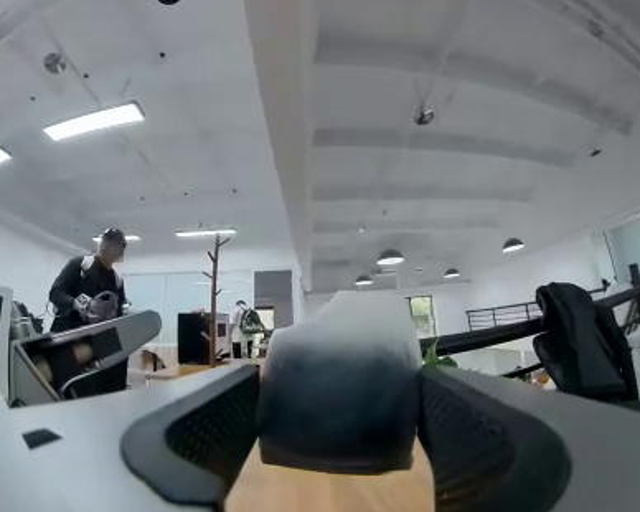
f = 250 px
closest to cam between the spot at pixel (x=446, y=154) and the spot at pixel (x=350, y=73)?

The spot at pixel (x=350, y=73)

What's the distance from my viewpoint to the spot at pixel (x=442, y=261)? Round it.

23 feet

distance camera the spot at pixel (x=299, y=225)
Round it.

9 feet

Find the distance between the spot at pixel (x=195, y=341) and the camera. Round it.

7 feet

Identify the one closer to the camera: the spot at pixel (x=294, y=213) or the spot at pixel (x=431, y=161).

The spot at pixel (x=294, y=213)

